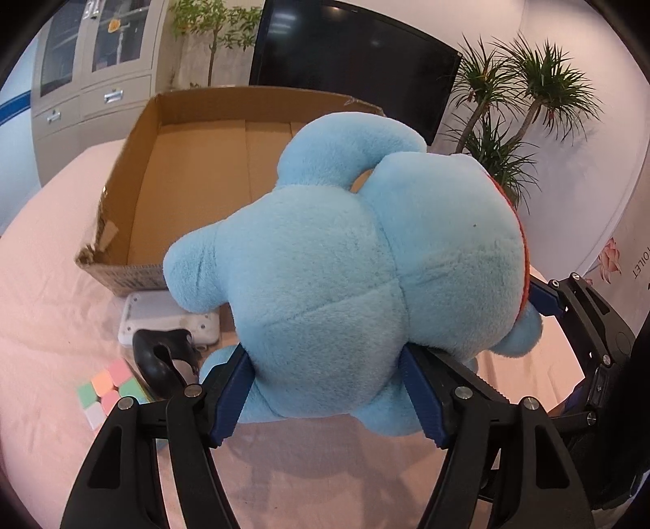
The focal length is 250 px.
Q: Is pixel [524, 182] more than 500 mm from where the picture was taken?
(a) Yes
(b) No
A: (a)
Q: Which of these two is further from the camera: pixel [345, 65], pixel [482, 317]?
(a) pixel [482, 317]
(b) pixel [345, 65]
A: (b)
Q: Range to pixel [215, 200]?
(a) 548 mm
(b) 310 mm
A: (b)
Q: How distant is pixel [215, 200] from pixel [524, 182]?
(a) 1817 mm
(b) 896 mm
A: (a)
